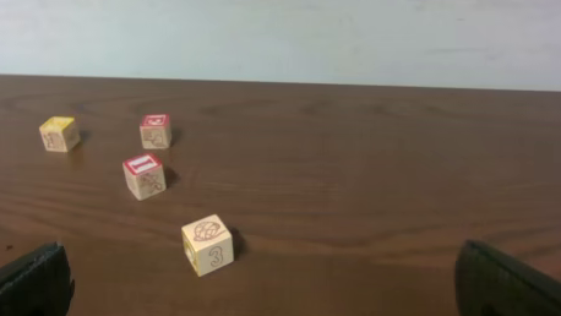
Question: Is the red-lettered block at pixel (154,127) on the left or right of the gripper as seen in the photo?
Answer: left

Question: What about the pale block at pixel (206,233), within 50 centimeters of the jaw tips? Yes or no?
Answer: Yes.

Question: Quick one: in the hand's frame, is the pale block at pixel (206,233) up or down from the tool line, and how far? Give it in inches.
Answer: down by 5.1

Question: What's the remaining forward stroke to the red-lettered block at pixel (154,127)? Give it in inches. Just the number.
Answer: 13.3

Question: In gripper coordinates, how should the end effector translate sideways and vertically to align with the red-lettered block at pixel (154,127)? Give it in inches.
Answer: left by 4.6, then down by 4.6

